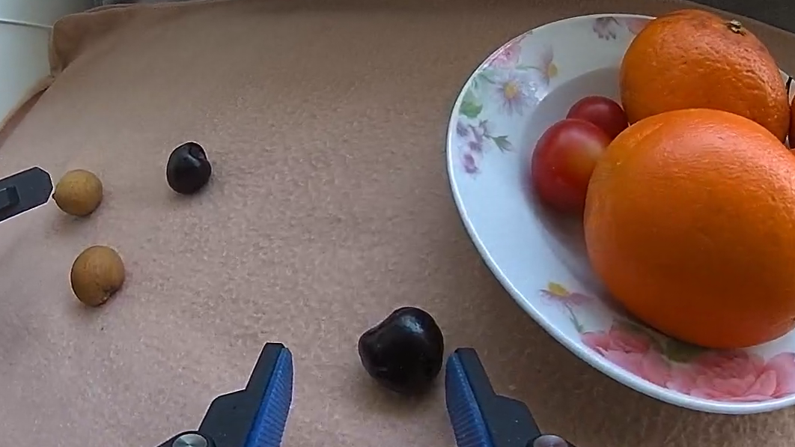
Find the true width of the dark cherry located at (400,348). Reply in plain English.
To grasp the dark cherry located at (400,348), the gripper must open about 1.0 inches.
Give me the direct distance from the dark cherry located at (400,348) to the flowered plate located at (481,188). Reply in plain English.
As the crow flies, the dark cherry located at (400,348) to the flowered plate located at (481,188) is 2.2 inches.
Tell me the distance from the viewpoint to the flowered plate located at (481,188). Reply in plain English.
In camera coordinates, the flowered plate located at (481,188) has a depth of 5.6 inches.
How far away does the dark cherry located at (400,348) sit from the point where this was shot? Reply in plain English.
Relative to the camera, the dark cherry located at (400,348) sits at a depth of 5.1 inches.
